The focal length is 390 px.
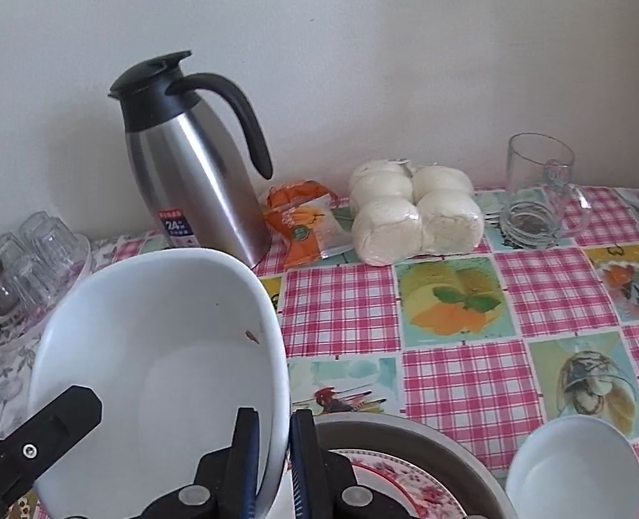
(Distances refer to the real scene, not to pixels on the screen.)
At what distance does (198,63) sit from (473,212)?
38.6cm

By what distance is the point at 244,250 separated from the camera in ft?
1.558

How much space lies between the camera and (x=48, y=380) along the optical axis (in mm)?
125

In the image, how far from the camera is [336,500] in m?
0.073

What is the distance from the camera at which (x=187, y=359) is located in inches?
6.49

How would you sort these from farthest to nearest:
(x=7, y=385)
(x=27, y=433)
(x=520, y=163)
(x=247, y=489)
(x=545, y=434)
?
(x=7, y=385) → (x=520, y=163) → (x=545, y=434) → (x=27, y=433) → (x=247, y=489)

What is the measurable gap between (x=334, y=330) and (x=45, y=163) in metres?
0.567

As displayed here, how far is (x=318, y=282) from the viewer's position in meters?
0.447

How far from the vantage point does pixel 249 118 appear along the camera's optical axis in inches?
14.47

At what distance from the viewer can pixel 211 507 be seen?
0.066 metres

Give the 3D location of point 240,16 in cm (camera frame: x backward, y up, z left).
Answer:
(-42.3, 31.4, 8.7)

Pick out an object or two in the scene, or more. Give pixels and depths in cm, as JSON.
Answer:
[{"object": "big white bowl", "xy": [159, 371], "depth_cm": 16.3}, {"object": "worktop", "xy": [453, 390], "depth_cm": 31.8}, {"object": "flowered plate", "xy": [415, 499], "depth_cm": 21.8}, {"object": "small white bowl", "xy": [575, 496], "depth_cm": 20.3}]

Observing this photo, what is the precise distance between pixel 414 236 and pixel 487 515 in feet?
0.948

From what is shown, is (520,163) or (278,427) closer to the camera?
(278,427)

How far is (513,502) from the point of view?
0.205 m

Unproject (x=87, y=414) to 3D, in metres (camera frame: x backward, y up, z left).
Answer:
(-0.120, -0.057, 0.087)

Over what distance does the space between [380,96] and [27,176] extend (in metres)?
0.609

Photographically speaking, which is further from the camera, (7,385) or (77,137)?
(77,137)
